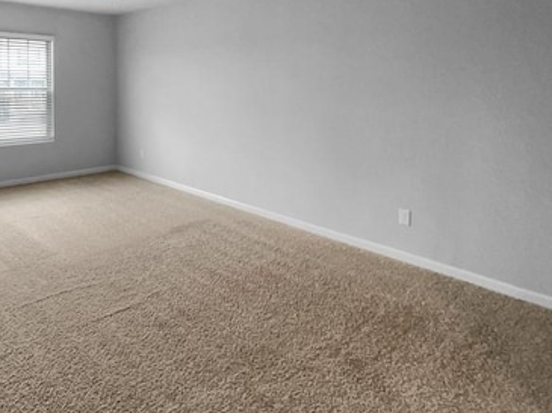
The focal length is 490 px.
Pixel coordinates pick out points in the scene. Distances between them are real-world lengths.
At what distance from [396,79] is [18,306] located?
313 centimetres

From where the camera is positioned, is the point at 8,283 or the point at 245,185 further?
the point at 245,185

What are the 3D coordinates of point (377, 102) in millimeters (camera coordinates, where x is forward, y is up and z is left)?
(4018, 837, -777)

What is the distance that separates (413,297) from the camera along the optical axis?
3.36 metres

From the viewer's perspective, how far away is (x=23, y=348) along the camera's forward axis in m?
2.33

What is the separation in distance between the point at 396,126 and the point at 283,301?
171cm

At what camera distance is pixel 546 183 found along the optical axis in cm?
329

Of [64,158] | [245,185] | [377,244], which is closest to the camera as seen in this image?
[377,244]

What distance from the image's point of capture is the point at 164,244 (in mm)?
4015

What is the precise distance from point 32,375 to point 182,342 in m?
0.75

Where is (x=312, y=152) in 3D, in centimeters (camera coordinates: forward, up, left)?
(452, 50, -30)

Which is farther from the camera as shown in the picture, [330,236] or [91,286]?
[330,236]

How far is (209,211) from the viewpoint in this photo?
5.11 m

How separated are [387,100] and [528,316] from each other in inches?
69.8

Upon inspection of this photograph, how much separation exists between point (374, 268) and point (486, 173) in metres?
1.01

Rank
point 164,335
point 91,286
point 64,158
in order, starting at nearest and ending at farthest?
1. point 164,335
2. point 91,286
3. point 64,158

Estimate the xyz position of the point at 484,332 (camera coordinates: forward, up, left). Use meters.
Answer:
(2.98, -0.69, -1.13)

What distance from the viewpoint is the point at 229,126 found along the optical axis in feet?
17.2

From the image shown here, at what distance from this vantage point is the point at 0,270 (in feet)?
10.7

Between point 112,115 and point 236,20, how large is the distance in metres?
2.71

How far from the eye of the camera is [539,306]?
11.0 feet

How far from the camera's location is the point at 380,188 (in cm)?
412

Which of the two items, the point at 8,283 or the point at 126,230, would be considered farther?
the point at 126,230
